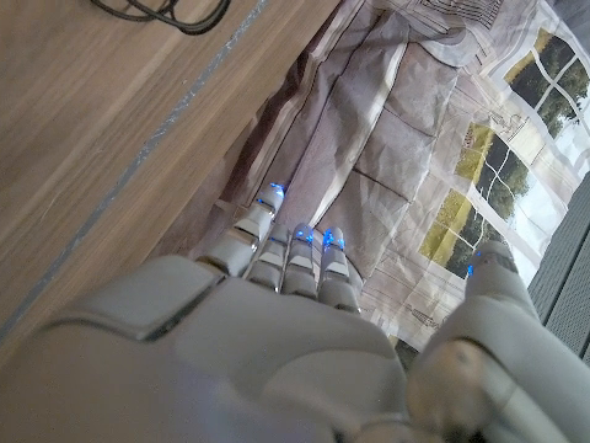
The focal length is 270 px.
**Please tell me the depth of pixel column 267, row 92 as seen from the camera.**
Close to 0.578 meters.

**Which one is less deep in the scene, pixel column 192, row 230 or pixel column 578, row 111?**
pixel column 192, row 230

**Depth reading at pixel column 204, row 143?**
I'd estimate 0.455 meters.

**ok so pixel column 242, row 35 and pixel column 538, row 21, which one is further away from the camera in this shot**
Looks like pixel column 538, row 21.

